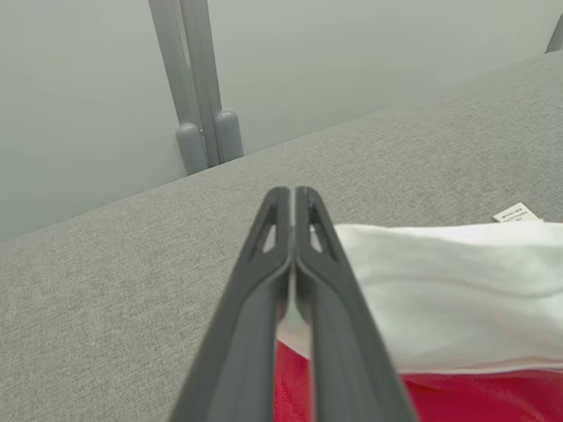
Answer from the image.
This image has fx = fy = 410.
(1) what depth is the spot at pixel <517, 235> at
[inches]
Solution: 4.4 inches.
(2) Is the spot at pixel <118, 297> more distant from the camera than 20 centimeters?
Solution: Yes.
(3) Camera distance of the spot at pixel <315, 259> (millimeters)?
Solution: 80 millimeters.
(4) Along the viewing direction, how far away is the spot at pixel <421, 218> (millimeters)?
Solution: 331 millimeters.
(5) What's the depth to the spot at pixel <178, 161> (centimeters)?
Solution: 70.9 centimeters.
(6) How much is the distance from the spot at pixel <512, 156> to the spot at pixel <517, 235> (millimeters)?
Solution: 322 millimeters.
